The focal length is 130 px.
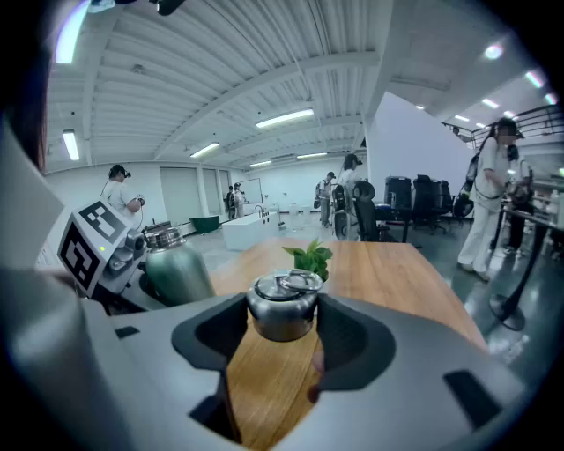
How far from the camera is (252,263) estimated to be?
65.1 centimetres

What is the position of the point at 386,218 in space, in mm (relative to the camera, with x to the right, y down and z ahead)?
(1258, -104, 1384)

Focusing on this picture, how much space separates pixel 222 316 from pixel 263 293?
29 millimetres

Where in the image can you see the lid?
(278, 284)

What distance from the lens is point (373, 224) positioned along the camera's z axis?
0.980 m

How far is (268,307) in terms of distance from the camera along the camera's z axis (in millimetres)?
75

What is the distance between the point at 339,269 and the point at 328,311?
0.519m

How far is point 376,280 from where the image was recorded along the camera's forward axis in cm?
41.7

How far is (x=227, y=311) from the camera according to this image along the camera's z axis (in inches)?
2.59

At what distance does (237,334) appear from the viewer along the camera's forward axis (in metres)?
0.073

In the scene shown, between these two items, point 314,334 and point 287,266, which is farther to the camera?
point 287,266

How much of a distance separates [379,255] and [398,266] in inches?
4.71

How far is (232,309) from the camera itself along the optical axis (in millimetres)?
70

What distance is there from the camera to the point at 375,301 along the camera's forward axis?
0.326 metres

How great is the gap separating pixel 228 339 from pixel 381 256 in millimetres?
730

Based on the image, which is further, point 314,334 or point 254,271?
point 254,271

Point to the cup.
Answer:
(175, 273)

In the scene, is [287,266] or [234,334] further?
[287,266]

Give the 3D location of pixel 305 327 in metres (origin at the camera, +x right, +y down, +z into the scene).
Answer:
(0.015, 0.070, 0.079)
